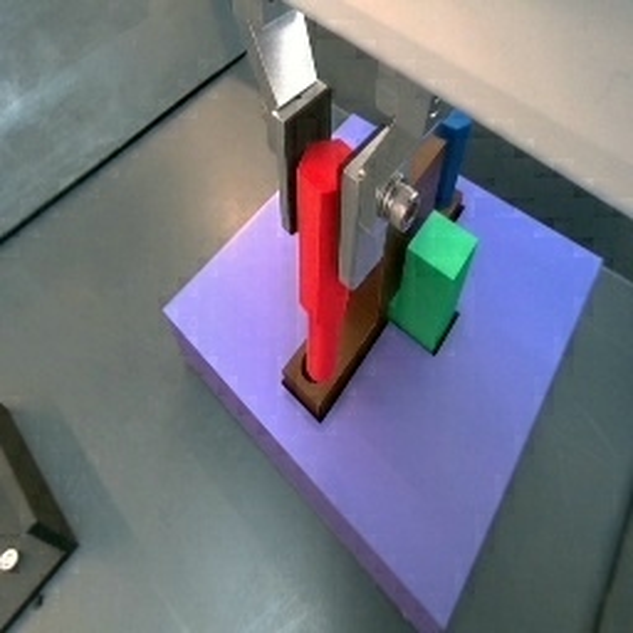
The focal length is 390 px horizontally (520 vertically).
Which is farther out, point [270, 599] or point [132, 194]? point [132, 194]
How far away does point [315, 102] sit from the point where this was shot in cm? Number only. 13.4
What distance separates point [527, 278] from the camera in cm? Number only. 27.4
How much distance separates the camera from point [433, 503] in cm? Number only. 21.1
Please report the distance between the lens and point [325, 589]. (in cm) Number only. 24.3
Less than 10 centimetres from the camera: is that where point [40, 520] is? Write 1 for yes and 0 for no. 0
